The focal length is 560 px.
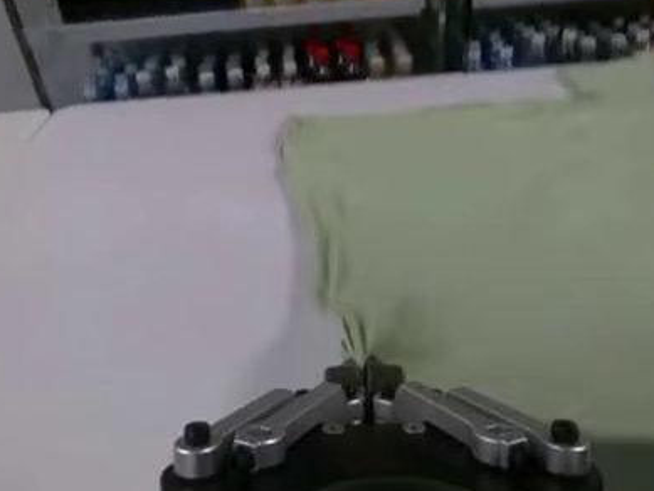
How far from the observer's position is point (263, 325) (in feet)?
1.253

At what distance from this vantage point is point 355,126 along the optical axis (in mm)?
604

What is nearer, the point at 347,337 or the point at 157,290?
the point at 347,337

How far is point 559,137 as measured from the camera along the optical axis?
22.17 inches

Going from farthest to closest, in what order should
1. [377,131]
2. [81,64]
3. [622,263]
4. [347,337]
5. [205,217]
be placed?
[81,64], [377,131], [205,217], [622,263], [347,337]

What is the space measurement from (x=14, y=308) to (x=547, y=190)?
446mm

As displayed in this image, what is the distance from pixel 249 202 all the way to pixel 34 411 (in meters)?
0.241

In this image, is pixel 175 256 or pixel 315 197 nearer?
pixel 175 256

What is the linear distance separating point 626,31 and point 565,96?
1.052 m

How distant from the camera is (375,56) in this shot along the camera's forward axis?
4.656 ft

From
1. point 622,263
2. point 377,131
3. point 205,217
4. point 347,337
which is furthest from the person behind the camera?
point 377,131

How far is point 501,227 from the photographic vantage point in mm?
451

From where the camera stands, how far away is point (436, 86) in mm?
678

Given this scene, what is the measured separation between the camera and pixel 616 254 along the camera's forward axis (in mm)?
418

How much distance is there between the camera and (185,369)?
355 millimetres

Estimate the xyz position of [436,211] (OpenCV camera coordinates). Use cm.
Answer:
(9.4, -3.0, 47.6)

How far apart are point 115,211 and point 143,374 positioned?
20.2cm

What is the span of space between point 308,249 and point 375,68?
41.89 inches

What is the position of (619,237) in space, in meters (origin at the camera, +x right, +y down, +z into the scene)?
(0.229, -0.006, 0.432)

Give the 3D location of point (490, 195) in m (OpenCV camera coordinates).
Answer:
(0.144, -0.044, 0.490)

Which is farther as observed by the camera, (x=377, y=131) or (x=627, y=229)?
(x=377, y=131)

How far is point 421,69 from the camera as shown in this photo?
1.435 meters

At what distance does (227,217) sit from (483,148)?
263mm
